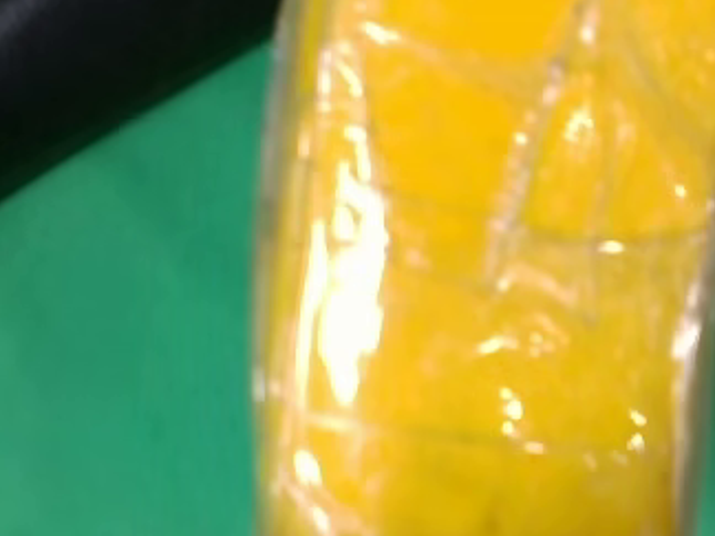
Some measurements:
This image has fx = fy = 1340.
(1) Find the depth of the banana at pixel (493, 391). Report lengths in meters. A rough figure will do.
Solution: Maybe 0.09 m.
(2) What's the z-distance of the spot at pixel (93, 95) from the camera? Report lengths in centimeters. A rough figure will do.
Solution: Maybe 24 cm.
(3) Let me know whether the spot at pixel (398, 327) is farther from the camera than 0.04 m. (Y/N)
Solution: Y
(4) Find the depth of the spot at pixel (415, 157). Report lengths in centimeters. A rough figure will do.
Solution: The depth is 9 cm.
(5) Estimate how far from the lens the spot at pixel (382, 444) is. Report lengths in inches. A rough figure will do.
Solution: Roughly 4 in.
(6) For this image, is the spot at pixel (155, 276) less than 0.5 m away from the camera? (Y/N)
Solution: Y
